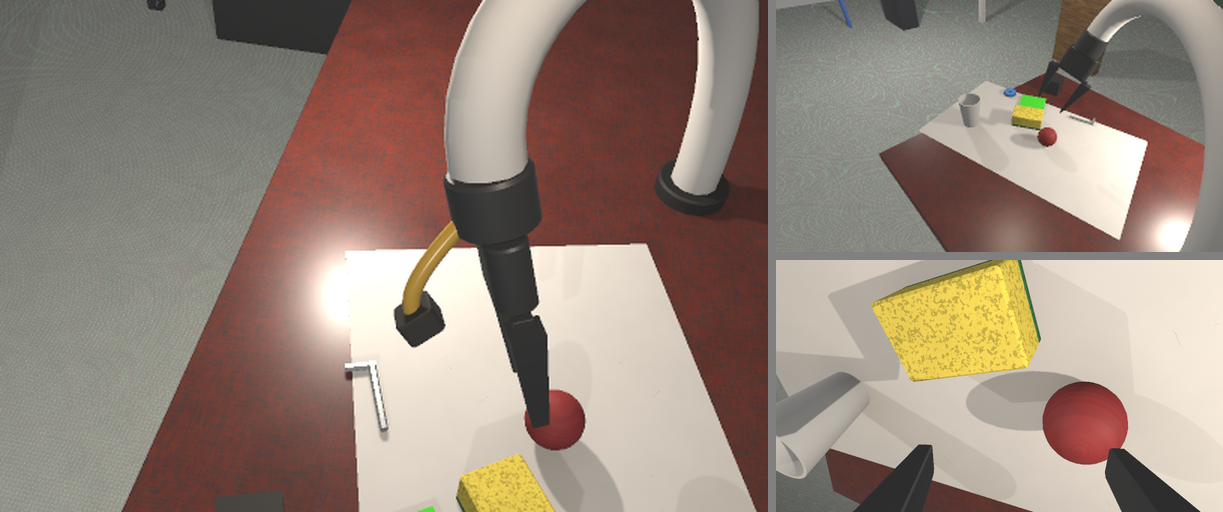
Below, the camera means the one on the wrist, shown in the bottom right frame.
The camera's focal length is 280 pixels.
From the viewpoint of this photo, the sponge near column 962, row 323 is 168 mm away.
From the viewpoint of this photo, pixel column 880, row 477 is 404 mm away.
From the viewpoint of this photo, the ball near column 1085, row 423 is 168 mm away.
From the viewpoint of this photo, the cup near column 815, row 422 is 243 mm away.
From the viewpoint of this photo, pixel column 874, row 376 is 283 mm away.
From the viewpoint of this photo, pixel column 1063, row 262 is 169 mm away.
